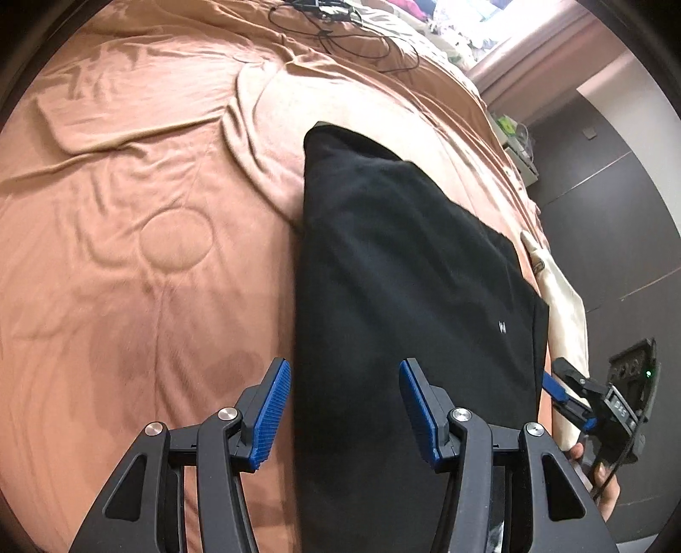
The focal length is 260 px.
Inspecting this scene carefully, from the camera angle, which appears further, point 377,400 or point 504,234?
point 504,234

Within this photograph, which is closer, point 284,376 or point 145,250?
point 284,376

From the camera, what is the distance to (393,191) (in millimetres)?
161

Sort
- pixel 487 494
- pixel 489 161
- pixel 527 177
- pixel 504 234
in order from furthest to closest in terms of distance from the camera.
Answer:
pixel 527 177 → pixel 489 161 → pixel 504 234 → pixel 487 494

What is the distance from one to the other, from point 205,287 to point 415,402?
0.432 ft

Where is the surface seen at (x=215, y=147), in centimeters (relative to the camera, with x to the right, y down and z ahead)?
(-11.0, -13.0, 18.5)

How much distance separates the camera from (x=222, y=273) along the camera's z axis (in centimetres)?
15.5

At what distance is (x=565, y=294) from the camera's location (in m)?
0.40

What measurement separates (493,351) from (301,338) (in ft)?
0.44

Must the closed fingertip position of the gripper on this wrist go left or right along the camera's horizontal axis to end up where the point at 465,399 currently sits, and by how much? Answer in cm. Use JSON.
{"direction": "right", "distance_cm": 8.0}

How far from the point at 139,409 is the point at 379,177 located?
206 millimetres

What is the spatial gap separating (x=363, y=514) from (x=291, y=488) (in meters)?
0.05

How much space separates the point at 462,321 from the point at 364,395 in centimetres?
8.3

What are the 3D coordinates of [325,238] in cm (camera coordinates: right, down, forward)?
(-0.8, -3.1, 14.2)

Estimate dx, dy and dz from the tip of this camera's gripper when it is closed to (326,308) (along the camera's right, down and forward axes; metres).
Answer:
(-0.007, -0.028, 0.000)

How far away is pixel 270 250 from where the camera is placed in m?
0.18

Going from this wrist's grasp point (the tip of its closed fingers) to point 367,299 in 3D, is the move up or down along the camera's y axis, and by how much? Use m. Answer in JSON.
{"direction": "up", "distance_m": 0.032}

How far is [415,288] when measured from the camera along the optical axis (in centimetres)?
14.8

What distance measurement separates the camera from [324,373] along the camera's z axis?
120 mm

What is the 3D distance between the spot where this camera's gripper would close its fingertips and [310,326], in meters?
0.02

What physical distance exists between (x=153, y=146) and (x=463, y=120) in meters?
0.68

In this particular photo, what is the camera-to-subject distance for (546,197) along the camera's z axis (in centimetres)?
116.6

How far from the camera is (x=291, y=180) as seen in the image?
210mm

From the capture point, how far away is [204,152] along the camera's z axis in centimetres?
17.7

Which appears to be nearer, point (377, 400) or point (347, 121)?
point (377, 400)

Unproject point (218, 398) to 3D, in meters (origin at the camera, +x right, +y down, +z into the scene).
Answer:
(-0.068, 0.058, 0.128)

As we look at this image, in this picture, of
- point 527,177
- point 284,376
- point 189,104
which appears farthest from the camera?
point 527,177
